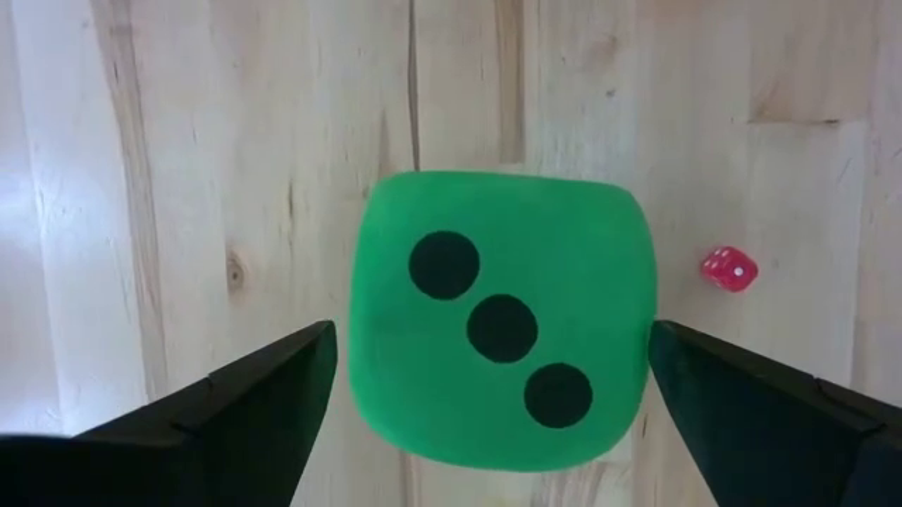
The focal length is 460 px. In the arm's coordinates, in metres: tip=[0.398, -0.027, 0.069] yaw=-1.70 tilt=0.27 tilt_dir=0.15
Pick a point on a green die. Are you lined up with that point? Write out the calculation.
Green die: at (502, 283)
Spot straight below the gripper: (497, 335)
Offset right in the image ≈ 0.001 m
Offset up in the image ≈ 0.012 m
Image right, in the arm's axes = (cos(yaw), sin(yaw)) = (cos(-1.70), sin(-1.70)) = (-0.129, -0.992)
Image up, in the arm's axes = (-sin(yaw), cos(yaw)) = (0.992, -0.129)
Move = offset right · image right + offset up · image up = 0.001 · (-0.129, -0.992) + 0.012 · (0.992, -0.129) = (0.012, -0.003) m
Target = tip + move = (0.398, -0.027) + (0.012, -0.003) = (0.410, -0.030) m
Length of the move = √(0.012² + (-0.003)²) = 0.012 m
Lined up (within 0.02 m)? 0.012 < 0.02, so yes
